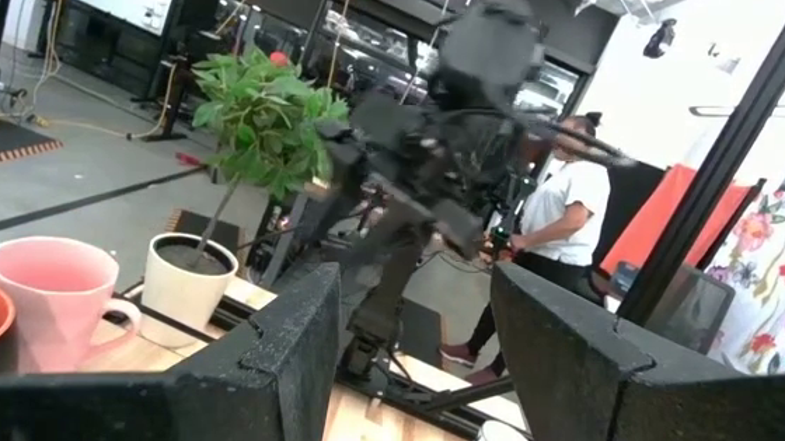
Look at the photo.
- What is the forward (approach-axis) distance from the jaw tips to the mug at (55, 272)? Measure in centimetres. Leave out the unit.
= 24.9
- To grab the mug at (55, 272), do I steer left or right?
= left
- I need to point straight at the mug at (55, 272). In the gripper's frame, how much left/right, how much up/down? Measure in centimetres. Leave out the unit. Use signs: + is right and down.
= -29.0, 13.3
